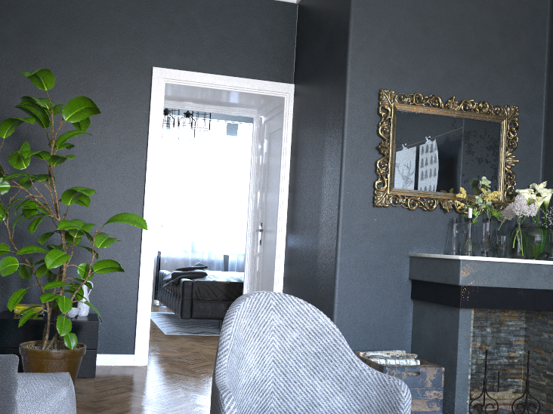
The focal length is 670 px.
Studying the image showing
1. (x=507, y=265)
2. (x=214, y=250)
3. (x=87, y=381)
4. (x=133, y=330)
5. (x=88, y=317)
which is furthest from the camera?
(x=214, y=250)

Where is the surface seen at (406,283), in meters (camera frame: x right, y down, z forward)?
(0.86, 0.50, 4.44)

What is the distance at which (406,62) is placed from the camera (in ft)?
14.8

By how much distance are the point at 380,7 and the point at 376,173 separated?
1091 mm

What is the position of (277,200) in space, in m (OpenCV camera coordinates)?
(0.01, -0.05, 5.75)

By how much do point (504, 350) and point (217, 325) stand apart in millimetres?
3908

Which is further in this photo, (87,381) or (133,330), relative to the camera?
(133,330)

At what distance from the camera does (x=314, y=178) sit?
4.82 meters

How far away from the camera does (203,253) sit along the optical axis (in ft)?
32.0

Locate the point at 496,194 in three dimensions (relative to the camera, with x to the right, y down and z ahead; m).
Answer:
(1.46, -0.08, 4.51)

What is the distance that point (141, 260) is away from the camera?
5.02 metres

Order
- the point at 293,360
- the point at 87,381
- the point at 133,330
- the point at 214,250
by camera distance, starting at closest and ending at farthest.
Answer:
the point at 293,360 < the point at 87,381 < the point at 133,330 < the point at 214,250

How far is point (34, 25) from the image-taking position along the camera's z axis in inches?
193

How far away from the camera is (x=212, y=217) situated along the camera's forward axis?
9860 millimetres

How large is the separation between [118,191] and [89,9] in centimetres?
138

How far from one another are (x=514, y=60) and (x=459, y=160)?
0.84 meters

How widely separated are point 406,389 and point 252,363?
47 centimetres

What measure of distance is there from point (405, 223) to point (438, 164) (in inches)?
18.0

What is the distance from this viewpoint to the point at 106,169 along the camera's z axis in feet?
16.4

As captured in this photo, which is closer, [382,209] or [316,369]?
[316,369]

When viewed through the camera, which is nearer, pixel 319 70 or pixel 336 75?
pixel 336 75

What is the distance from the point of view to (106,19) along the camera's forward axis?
16.6ft

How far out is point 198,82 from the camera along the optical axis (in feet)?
17.1
